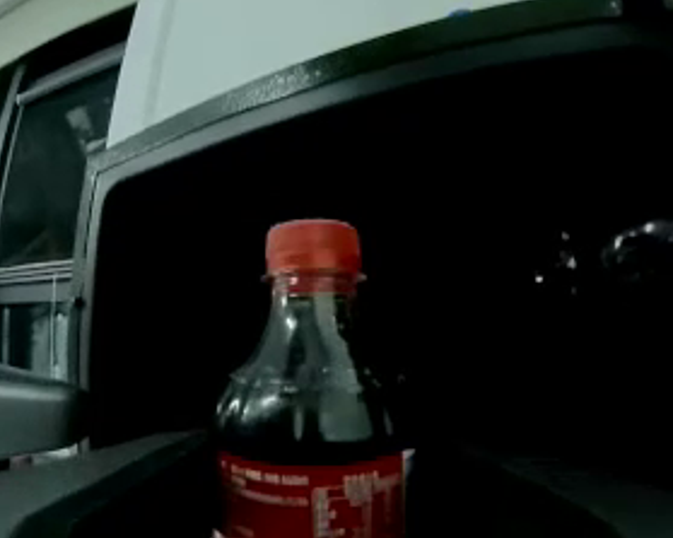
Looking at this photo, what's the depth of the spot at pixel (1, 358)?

1.054 m

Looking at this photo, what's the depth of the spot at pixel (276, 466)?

0.075 m

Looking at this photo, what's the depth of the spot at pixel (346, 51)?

0.149 m

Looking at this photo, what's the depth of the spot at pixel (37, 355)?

1.046 m

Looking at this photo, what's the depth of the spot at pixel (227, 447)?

0.082 m

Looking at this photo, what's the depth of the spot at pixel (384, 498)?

0.080 m

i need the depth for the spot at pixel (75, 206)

1.022 m

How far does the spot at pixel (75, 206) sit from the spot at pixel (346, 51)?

1.228 m

